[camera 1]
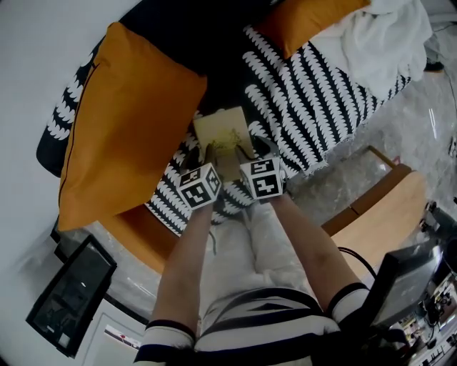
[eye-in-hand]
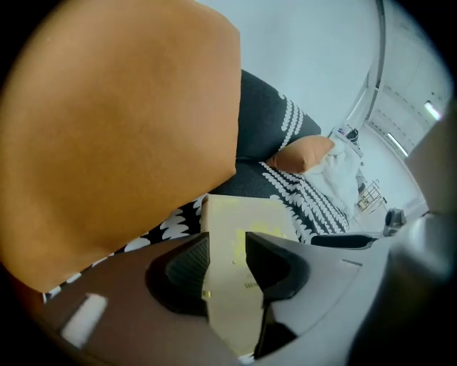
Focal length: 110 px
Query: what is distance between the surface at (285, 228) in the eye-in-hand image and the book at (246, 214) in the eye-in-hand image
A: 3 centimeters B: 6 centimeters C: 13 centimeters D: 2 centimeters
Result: B
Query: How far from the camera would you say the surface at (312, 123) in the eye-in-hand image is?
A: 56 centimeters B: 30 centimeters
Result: A
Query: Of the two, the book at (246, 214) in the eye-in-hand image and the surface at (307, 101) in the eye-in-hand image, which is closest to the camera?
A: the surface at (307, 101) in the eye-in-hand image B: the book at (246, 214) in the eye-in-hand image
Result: B
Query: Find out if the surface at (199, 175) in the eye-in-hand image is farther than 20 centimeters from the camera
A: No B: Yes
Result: A
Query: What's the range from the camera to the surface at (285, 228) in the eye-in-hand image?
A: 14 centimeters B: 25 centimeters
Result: A
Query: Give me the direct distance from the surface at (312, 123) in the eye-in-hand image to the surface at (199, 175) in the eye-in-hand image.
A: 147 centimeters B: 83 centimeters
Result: B
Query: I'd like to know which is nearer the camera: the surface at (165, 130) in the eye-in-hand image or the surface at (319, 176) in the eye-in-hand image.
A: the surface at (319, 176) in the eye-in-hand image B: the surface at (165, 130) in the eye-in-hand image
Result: B
